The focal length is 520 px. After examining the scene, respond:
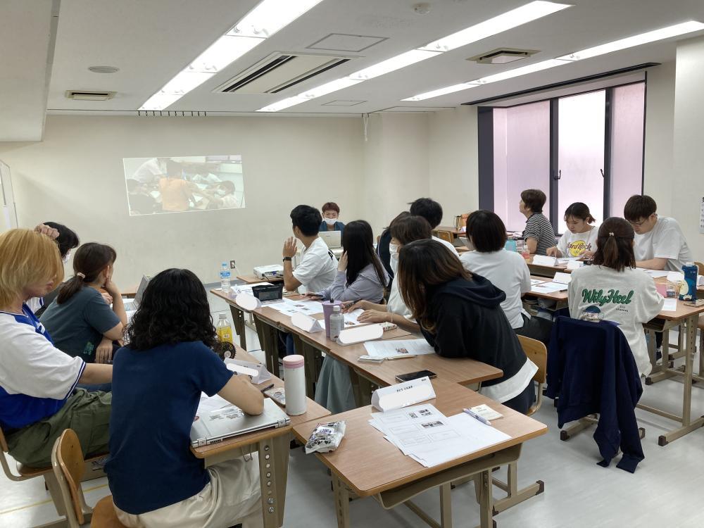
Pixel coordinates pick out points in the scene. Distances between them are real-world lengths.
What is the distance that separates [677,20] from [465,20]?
1.78m

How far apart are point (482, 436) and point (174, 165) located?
7.50 meters

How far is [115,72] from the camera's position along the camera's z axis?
467cm

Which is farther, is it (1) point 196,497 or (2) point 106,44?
(2) point 106,44

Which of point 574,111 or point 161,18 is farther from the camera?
point 574,111

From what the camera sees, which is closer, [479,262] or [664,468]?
[664,468]

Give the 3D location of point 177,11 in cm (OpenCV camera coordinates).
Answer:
(-107, -154, 320)

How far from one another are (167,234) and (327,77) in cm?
407

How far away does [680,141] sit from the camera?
5.01 metres

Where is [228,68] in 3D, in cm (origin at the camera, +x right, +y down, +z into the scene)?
(-115, -181, 485)

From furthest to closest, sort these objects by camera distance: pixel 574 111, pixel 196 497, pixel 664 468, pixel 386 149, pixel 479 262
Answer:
pixel 386 149 → pixel 574 111 → pixel 479 262 → pixel 664 468 → pixel 196 497

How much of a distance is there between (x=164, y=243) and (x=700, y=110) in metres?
7.14

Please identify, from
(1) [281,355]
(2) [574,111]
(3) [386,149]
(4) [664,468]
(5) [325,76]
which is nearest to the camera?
(4) [664,468]

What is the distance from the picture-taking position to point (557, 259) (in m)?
5.04

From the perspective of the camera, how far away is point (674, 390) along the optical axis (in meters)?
3.81

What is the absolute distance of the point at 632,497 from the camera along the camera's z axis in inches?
102

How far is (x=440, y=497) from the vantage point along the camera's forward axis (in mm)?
2389

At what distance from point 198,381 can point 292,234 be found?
7331 mm

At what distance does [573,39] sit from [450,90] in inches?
97.7

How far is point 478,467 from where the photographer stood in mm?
1783

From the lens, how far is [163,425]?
1.68 metres

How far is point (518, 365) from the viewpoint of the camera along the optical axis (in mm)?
2492

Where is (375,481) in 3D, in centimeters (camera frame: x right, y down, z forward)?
(7, 64, 153)
